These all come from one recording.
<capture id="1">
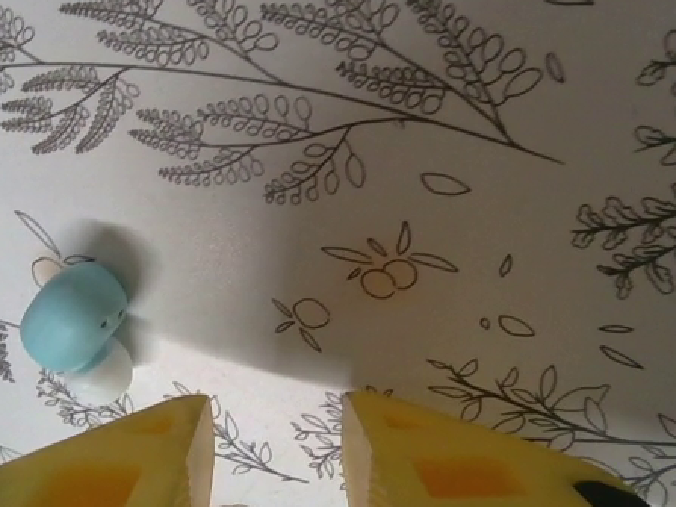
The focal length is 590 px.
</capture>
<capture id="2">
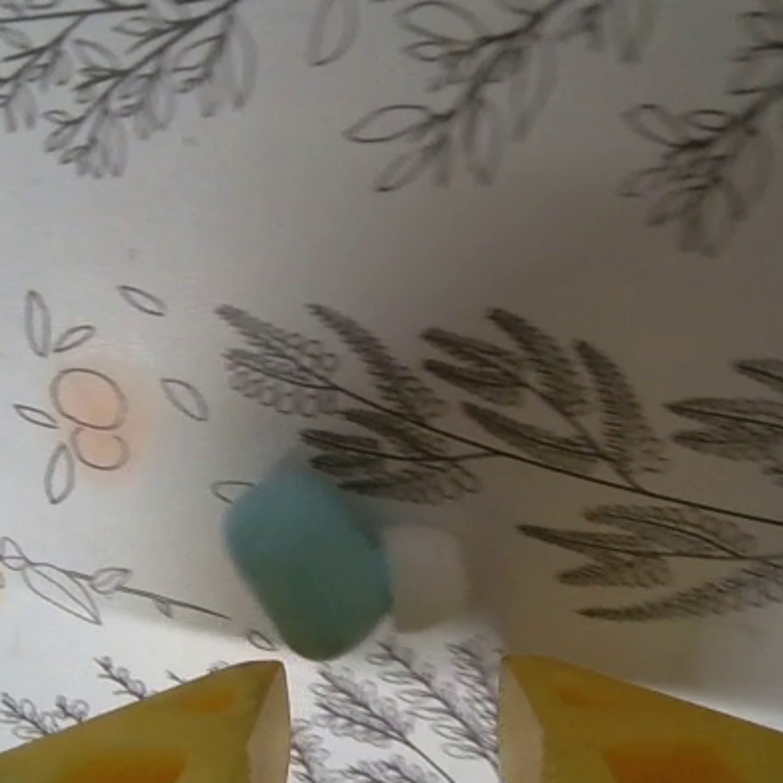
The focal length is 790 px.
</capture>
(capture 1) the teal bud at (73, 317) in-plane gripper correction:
Left by 3.5 centimetres and up by 1.0 centimetres.
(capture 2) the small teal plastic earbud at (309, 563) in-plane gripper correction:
Left by 1.0 centimetres and up by 1.5 centimetres.
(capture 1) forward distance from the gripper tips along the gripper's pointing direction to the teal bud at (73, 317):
1.4 centimetres.
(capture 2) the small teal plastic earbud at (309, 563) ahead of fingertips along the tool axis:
0.6 centimetres.
